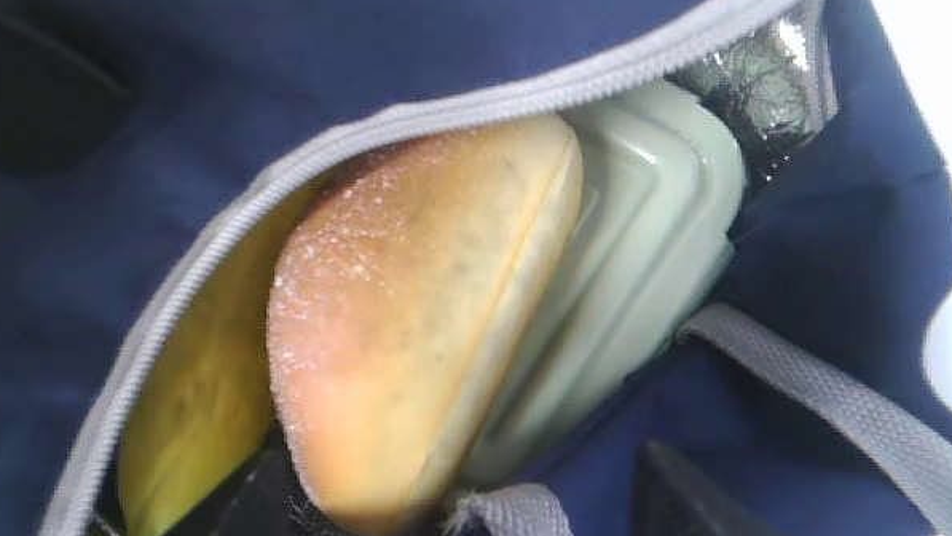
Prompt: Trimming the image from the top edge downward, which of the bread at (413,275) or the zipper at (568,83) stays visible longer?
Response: The bread

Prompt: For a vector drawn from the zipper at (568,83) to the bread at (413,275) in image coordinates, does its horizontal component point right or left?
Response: Left

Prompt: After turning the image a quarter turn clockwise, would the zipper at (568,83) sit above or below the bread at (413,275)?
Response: Below

